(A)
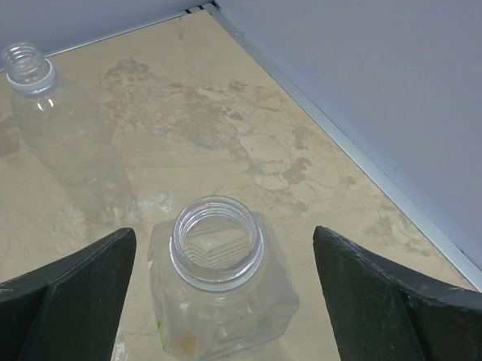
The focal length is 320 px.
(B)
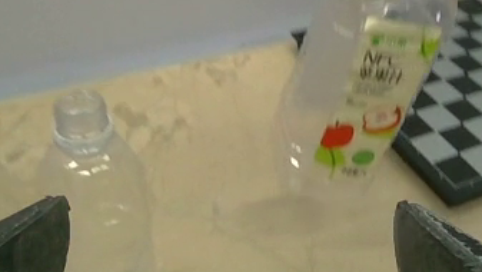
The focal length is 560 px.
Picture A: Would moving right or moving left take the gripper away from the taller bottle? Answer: right
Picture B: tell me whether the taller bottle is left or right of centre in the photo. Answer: right
